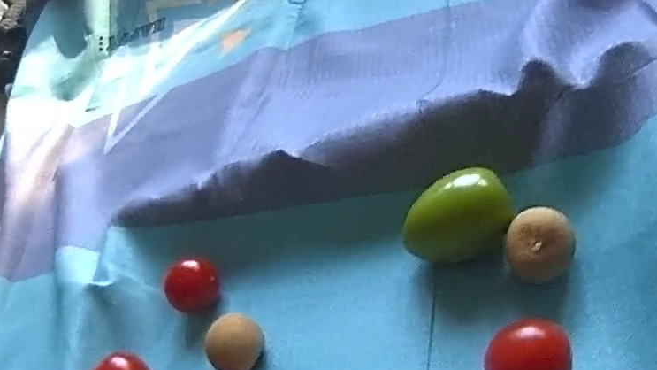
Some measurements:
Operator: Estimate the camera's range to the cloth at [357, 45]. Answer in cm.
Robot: 32.1 centimeters.
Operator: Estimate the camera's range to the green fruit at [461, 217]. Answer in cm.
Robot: 19.9 centimeters.
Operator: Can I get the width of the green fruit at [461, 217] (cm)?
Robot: 4.4 centimeters.
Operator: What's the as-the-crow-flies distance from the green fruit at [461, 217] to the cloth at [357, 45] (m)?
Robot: 0.176 meters.
